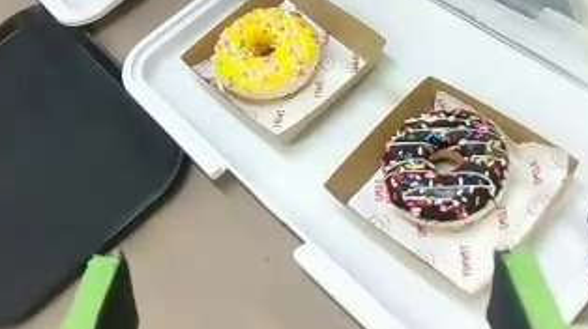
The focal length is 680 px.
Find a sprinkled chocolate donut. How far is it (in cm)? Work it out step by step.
Position in the image: (448, 156)
Edge pixels: (385, 174), (508, 163)
Size in pixels = √((508 − 385)² + (174 − 163)²) = 123 px
Real size ≈ 8.6 cm
Depth = focal length × real size ÷ size in pixels = 680 × 8.6 ÷ 123 = 47.5 cm
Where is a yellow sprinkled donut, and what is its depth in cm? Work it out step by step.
Position in the image: (266, 55)
Edge pixels: (216, 54), (319, 54)
Size in pixels = 319 − 216 = 103 px
Real size ≈ 8.7 cm
Depth = focal length × real size ÷ size in pixels = 680 × 8.7 ÷ 103 = 57.4 cm
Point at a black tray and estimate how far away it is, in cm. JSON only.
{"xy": [62, 180], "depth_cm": 59.9}
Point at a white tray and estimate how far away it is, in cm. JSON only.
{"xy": [431, 326], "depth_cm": 41.5}
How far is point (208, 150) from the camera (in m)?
0.535
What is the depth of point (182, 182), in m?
0.576
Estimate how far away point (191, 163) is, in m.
0.575
